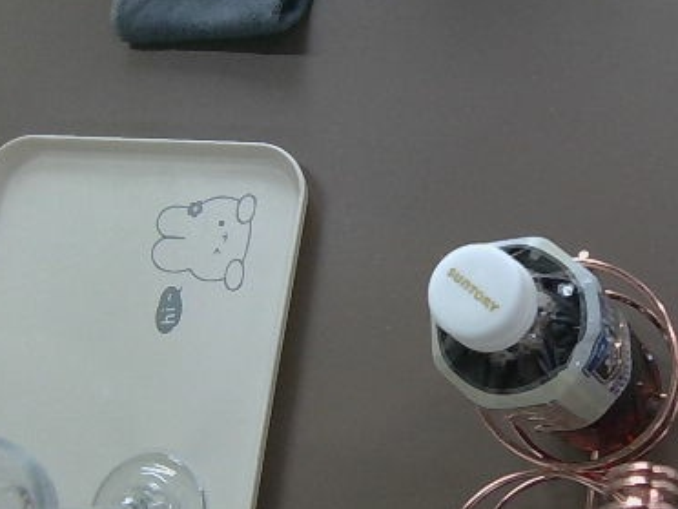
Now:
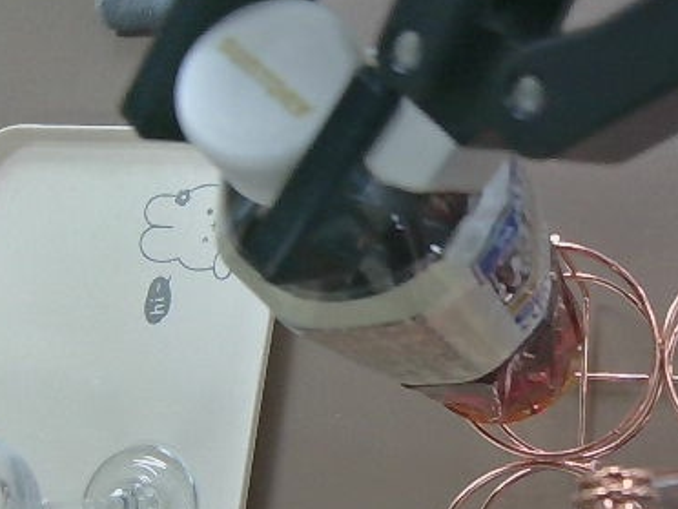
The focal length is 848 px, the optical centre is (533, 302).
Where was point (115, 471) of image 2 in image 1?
[125, 479]
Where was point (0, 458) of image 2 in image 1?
[19, 465]
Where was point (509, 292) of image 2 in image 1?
moved
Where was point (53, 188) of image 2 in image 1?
[65, 198]
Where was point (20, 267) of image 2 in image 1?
[31, 275]
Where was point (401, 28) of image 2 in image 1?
moved
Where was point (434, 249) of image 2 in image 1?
moved
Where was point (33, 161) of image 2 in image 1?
[45, 171]
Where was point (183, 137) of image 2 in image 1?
moved
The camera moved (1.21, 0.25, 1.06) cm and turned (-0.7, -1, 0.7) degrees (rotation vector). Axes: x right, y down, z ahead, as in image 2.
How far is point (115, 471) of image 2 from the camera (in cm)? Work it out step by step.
Same point in image 1: (125, 479)
Lens distortion: small
Without the rotation = (125, 479) rotated by (0.7, 1, -0.7) degrees = (146, 472)
Shift in x = 146 − 115 = 31 px
Pixels from centre = 146 − 533 = -387 px
Depth = (focal length × move right − pixels from centre × move ahead) / shift = (848 × 1.21 − (-387) × 1.06) / 31 = (1026.08 − (-410.22)) / 31 = 1436.3 / 31 = 46.3 cm
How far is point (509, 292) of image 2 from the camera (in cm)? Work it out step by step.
Same point in image 1: it moved, so can't triangulate
Depth by eye ≈ 18.1 cm
